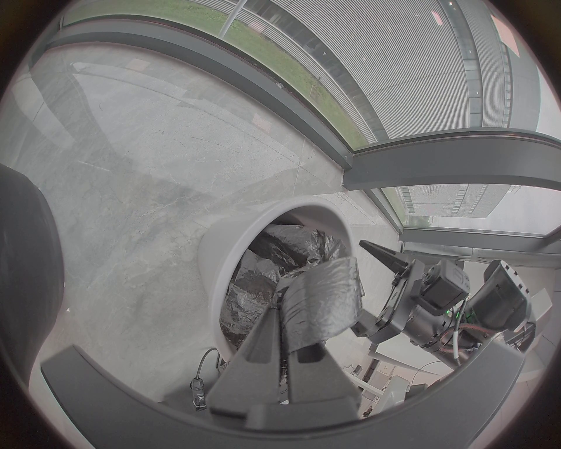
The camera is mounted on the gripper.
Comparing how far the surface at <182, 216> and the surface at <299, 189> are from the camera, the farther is the surface at <299, 189>.
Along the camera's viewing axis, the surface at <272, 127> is 0.402 m out.
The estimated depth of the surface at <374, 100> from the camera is 0.337 m.
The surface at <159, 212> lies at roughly 0.252 m from the camera.
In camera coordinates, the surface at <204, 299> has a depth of 0.313 m.
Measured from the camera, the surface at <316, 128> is 0.452 m away.
